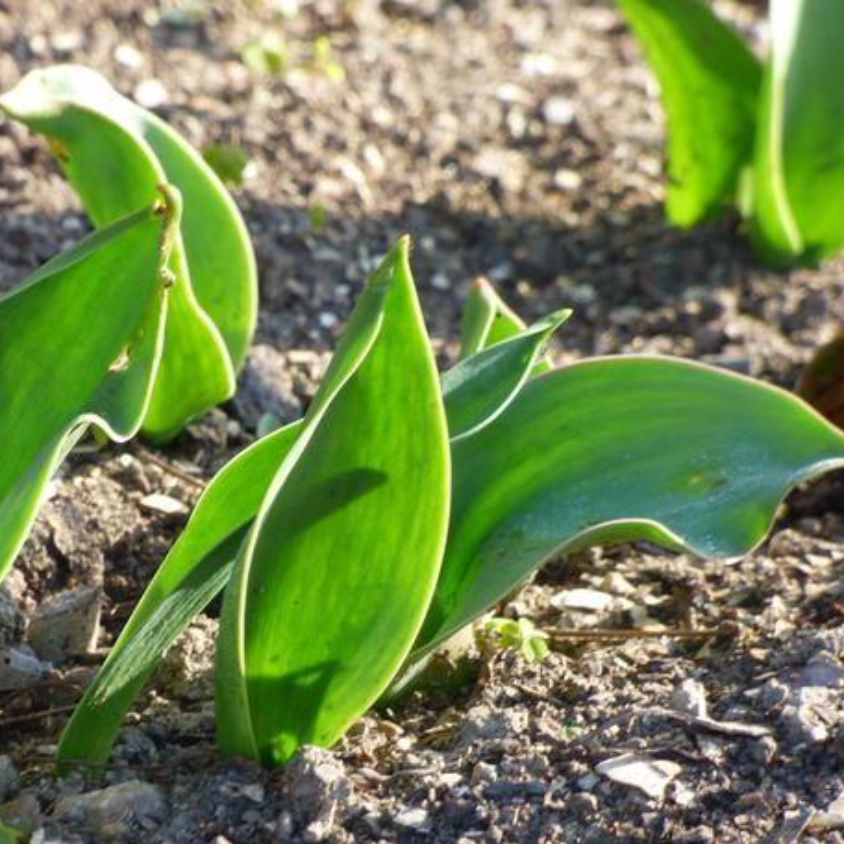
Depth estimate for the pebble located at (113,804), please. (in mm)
460
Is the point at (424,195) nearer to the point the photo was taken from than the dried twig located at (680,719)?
No.
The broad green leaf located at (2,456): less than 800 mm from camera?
Yes.
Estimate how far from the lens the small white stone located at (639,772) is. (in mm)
456
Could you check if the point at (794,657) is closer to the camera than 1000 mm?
Yes.
